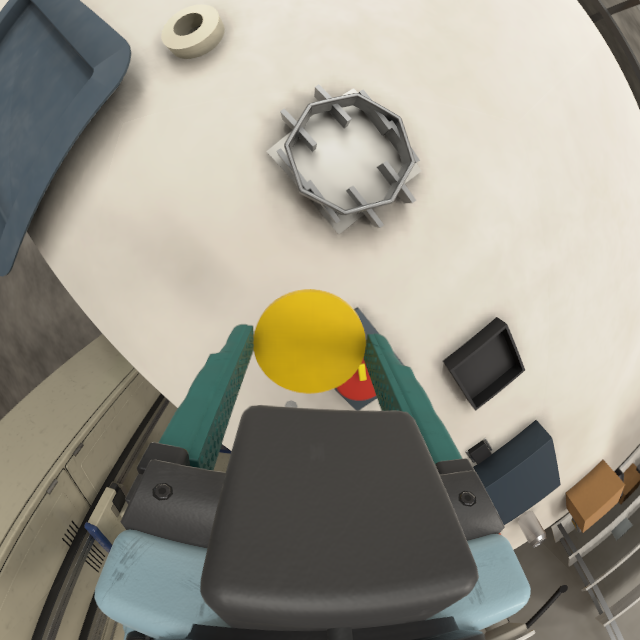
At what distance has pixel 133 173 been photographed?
266mm

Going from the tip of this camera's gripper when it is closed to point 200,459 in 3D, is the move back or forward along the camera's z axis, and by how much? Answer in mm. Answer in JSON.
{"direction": "back", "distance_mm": 96}

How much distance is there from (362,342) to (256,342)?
6.2cm

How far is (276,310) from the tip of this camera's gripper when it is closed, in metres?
0.027

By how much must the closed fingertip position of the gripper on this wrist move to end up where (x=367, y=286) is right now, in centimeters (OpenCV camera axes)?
(6.1, -5.2, 16.3)

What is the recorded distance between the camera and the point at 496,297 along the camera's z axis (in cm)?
34.3

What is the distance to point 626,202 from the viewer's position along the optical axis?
0.937 ft

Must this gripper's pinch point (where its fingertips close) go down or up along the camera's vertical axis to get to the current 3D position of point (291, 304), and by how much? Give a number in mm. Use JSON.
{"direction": "up", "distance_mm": 21}

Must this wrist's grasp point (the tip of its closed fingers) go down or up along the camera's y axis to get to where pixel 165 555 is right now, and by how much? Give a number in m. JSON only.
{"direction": "down", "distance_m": 0.028}

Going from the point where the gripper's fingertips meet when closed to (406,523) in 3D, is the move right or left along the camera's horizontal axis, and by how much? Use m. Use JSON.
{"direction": "right", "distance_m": 0.016}

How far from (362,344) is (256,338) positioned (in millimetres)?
62

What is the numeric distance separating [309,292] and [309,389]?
0.063 m

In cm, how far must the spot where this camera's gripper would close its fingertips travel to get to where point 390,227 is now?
20.0

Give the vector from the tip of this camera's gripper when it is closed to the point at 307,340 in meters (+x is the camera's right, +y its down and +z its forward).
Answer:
(-0.001, -0.001, -0.002)

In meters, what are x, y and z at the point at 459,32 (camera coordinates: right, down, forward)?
(0.178, -0.367, 0.209)

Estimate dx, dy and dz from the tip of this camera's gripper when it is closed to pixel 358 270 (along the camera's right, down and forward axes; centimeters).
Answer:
(4.9, -6.9, 15.6)

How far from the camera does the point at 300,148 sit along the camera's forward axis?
26.8 centimetres

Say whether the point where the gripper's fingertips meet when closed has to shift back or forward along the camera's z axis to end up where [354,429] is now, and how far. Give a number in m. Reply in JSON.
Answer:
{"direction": "back", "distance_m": 0.123}

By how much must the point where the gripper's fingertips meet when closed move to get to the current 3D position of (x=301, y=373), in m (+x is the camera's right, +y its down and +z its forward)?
(-0.005, 0.019, 0.006)

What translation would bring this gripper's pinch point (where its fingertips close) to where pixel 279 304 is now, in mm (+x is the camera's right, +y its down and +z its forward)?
(-16, -21, -10)
